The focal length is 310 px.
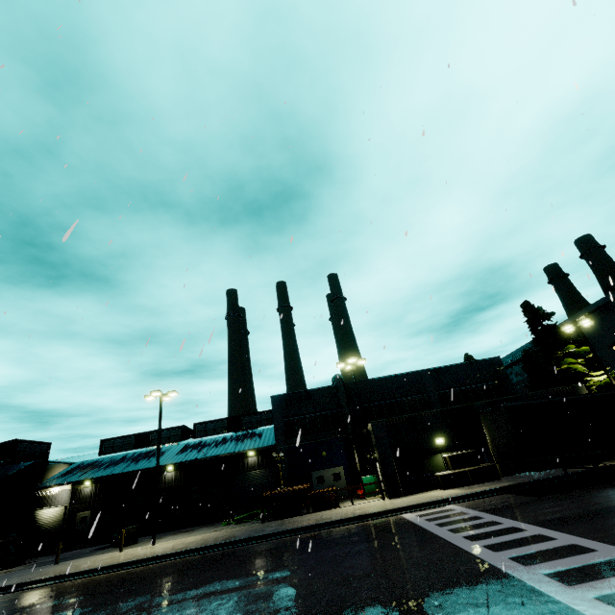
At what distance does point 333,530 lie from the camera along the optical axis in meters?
15.5

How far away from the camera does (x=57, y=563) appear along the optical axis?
19.6m

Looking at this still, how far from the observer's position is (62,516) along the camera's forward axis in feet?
110

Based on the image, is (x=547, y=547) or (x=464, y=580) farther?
(x=547, y=547)

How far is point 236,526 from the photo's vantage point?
23109 millimetres

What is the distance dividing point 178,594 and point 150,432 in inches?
1385

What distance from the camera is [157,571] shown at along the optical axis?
1396 cm

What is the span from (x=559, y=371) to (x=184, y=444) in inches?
1574

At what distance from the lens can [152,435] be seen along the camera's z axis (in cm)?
4041

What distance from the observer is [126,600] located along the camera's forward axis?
10562 mm

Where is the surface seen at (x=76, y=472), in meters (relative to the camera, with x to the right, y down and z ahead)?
(-24.50, 17.47, 32.59)

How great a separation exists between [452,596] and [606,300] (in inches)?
1901

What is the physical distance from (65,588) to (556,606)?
1910 centimetres

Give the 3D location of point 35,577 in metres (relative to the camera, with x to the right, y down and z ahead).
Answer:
(-14.78, 14.63, 16.69)

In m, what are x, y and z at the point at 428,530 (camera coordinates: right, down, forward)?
(4.75, 8.80, 12.12)

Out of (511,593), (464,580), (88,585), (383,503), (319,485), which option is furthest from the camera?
(319,485)

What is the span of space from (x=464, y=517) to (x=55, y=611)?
1584cm

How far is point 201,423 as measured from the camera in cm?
4084

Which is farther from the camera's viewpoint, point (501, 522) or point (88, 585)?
point (88, 585)

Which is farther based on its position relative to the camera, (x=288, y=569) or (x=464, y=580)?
(x=288, y=569)

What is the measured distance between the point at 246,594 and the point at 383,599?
4.36m

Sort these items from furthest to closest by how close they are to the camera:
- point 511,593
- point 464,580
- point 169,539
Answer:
point 169,539 → point 464,580 → point 511,593

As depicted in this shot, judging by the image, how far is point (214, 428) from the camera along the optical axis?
40.7m
